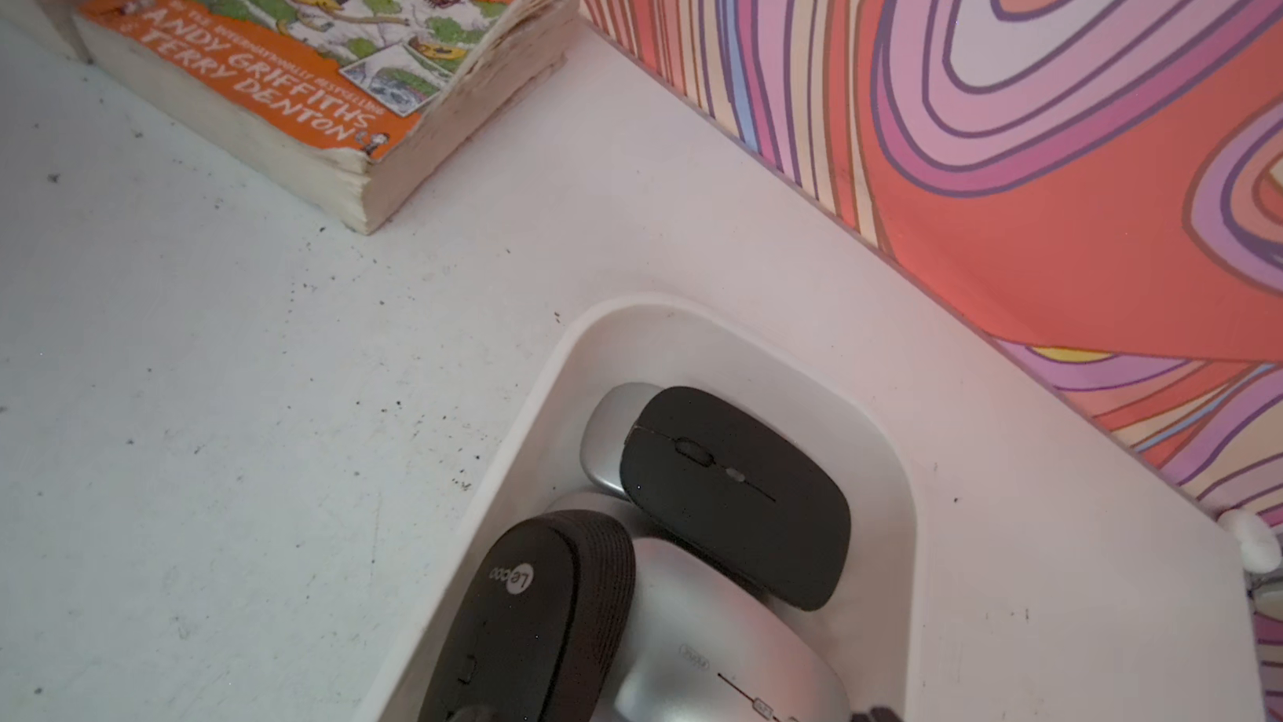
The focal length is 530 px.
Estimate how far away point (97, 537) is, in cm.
17.2
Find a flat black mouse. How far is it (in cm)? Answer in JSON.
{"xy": [733, 492], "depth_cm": 20.9}
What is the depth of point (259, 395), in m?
0.206
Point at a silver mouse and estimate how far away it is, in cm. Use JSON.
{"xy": [725, 705], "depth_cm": 18.4}
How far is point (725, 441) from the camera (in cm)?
21.3
